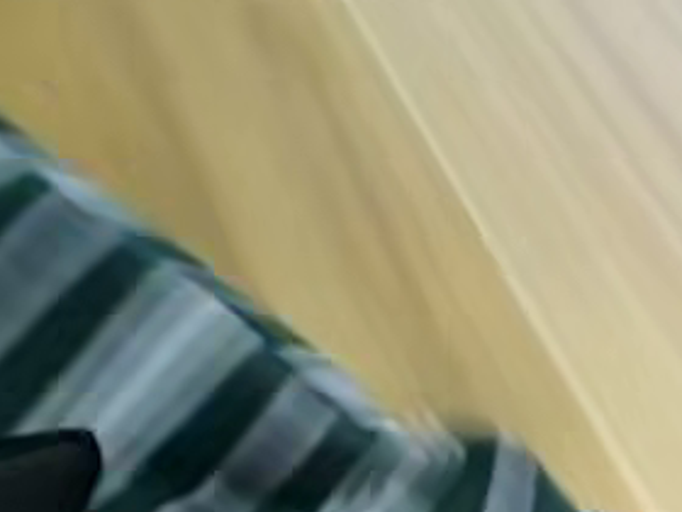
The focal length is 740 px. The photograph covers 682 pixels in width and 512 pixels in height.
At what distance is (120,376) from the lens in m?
0.143

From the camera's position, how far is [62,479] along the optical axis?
3.44 inches

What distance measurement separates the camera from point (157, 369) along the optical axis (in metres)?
0.146

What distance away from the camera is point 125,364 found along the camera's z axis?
145mm
